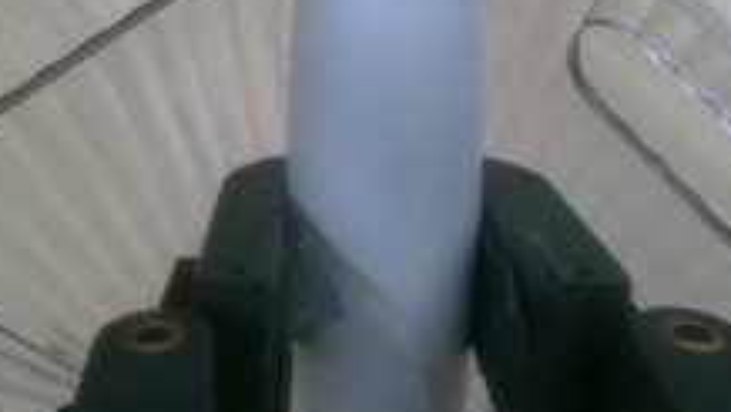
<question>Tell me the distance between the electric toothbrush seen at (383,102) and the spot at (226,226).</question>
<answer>0.023m</answer>
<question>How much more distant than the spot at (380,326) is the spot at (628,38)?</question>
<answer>0.135m</answer>
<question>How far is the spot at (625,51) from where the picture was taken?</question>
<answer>0.223m</answer>
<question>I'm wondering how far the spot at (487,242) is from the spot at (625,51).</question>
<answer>0.154m</answer>
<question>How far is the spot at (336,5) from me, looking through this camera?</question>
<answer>0.081m</answer>
